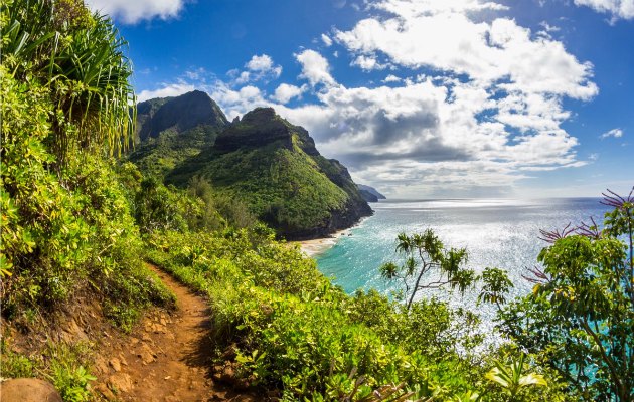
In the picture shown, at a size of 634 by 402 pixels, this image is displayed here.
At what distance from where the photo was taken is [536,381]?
292 cm

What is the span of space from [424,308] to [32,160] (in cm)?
1071

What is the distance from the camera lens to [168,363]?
5.86 m

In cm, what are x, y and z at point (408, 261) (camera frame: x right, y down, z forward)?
(519, 347, 1920)

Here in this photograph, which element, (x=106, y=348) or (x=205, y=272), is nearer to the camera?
(x=106, y=348)

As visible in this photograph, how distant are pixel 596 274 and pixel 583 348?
240cm

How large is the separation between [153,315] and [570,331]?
10738 mm

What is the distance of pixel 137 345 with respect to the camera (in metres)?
5.88

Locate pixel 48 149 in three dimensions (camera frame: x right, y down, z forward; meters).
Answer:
(-3.93, -0.76, 4.95)

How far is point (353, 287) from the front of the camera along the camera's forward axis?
169 feet

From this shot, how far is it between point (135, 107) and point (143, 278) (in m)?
3.91

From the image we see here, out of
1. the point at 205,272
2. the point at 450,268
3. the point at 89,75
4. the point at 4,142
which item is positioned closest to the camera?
the point at 4,142

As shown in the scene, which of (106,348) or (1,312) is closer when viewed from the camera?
(1,312)

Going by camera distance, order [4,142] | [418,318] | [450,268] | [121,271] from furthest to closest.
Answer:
1. [450,268]
2. [418,318]
3. [121,271]
4. [4,142]

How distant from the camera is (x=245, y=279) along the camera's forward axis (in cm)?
1030

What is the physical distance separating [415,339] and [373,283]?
46703 mm

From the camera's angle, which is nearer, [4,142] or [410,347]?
[4,142]

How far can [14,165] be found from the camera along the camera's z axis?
3.36 metres

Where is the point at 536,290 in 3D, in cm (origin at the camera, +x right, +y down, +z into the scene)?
(450, 184, 690)

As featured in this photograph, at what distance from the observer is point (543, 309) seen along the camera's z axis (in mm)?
10578

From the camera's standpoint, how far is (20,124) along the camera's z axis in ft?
11.3

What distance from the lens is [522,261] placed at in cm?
6706

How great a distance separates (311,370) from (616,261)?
695cm
